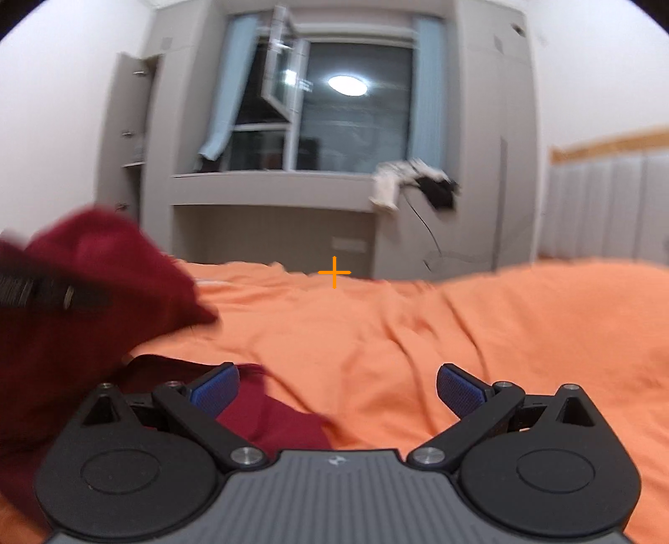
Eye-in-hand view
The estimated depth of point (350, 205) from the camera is 5.7ft.
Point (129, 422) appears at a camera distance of 0.2ft.
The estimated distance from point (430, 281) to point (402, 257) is 0.7ft.
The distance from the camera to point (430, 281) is 5.8ft.
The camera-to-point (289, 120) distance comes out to 7.1ft.
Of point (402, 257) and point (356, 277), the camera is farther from point (356, 277).
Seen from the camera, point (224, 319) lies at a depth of 1.6ft.
